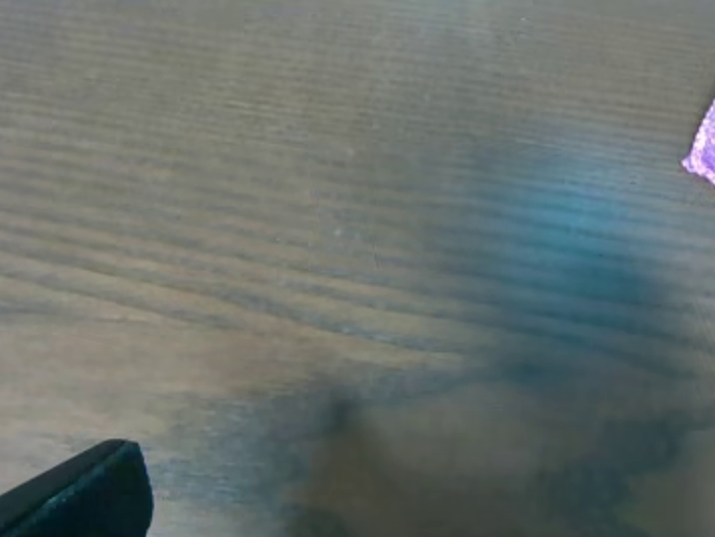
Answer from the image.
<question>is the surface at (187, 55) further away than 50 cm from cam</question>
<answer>No.</answer>
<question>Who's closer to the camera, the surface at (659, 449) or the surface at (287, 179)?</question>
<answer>The surface at (659, 449).</answer>
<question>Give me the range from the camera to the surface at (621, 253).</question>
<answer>19.4 cm.</answer>
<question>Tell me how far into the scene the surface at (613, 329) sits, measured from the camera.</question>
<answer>18.4 cm.</answer>
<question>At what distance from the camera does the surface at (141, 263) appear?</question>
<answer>20.6 cm.</answer>
